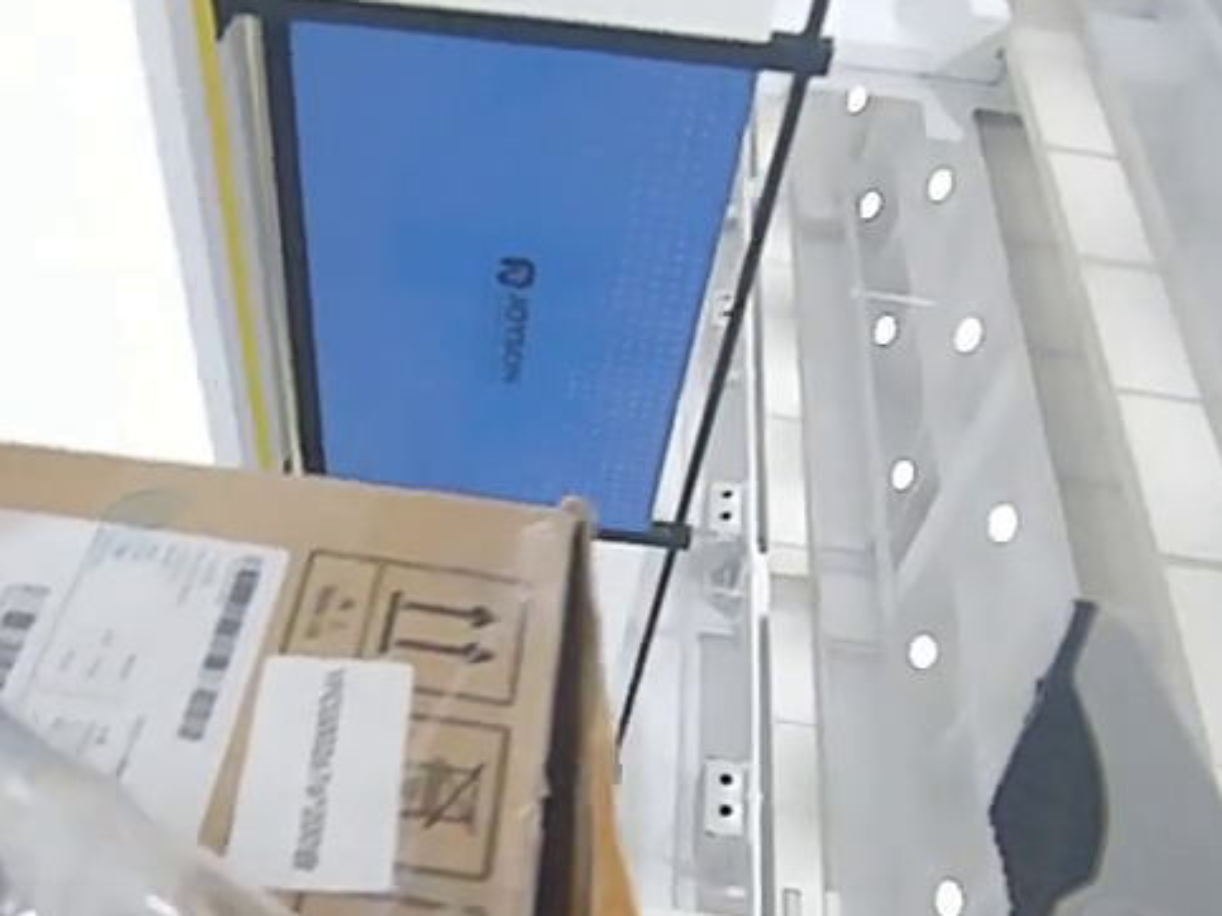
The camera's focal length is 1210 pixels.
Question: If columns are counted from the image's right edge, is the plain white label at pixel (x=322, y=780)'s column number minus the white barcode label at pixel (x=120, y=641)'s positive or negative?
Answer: Negative.

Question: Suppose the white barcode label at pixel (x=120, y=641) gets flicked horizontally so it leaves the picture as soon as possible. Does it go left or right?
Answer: Left.

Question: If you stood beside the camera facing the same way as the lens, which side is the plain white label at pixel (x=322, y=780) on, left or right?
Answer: Left.

